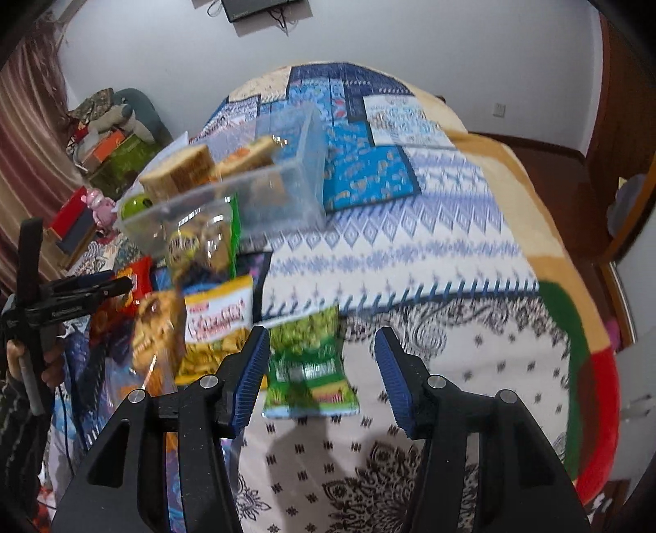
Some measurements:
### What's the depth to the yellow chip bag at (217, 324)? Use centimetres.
around 17 centimeters

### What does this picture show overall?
Robot gripper jaws reach over a patterned cloth surface holding snack packets and a clear plastic bin, with another gripper and part of a person's hand at the left.

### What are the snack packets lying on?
A patterned cloth

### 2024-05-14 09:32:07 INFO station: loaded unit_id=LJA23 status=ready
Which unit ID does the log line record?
The log line records the unit ID LJA23.

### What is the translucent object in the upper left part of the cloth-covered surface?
It is a clear plastic bin with some items inside.

